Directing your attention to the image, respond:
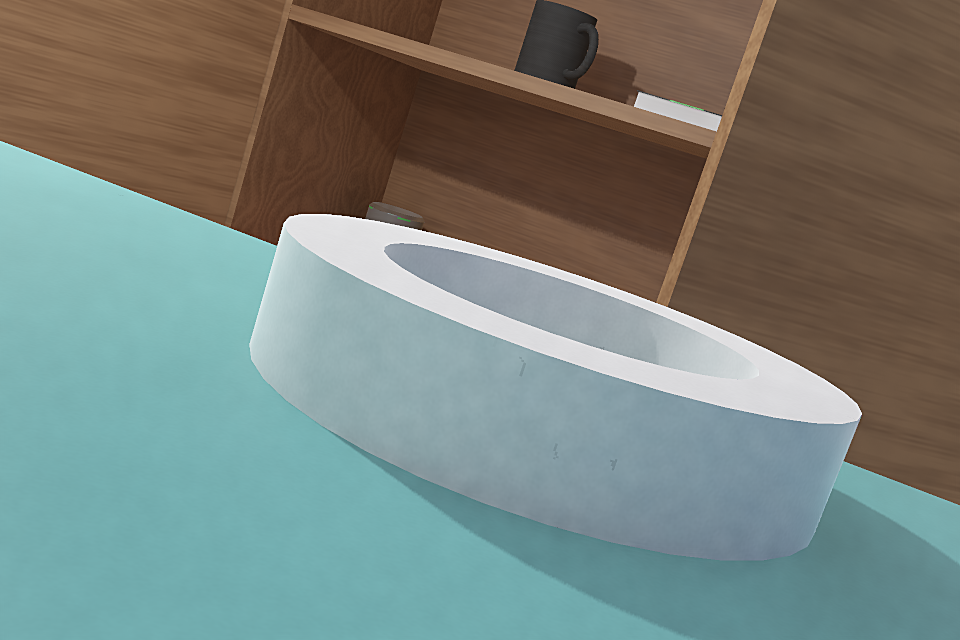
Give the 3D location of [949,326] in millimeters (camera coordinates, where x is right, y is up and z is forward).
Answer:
(332, -5, 748)

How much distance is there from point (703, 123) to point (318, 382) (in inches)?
35.63

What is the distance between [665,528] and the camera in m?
0.158

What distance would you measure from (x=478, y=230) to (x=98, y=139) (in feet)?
1.710

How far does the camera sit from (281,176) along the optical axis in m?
1.223

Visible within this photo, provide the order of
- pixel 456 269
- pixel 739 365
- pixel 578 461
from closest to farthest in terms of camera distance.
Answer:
pixel 578 461
pixel 739 365
pixel 456 269

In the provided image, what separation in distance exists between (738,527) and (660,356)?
77 mm

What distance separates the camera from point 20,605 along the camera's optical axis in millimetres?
93

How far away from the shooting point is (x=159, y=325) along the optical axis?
192 mm

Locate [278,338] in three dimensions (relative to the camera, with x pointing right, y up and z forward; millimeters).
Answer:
(-34, -3, 178)

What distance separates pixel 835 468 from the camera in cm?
18.1

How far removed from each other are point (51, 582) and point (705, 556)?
9.9 cm

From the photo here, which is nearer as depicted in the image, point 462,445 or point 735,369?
point 462,445

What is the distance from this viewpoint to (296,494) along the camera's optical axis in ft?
0.449

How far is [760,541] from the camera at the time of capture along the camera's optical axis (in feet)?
0.551

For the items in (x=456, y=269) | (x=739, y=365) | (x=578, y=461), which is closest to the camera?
(x=578, y=461)

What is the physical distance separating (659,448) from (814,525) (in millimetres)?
47

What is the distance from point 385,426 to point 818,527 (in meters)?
0.091

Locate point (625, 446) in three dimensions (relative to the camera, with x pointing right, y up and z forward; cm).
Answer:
(2.1, -1.8, 15.3)

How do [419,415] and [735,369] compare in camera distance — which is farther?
[735,369]

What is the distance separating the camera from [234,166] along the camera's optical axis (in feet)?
3.792

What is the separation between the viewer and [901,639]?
15.5cm
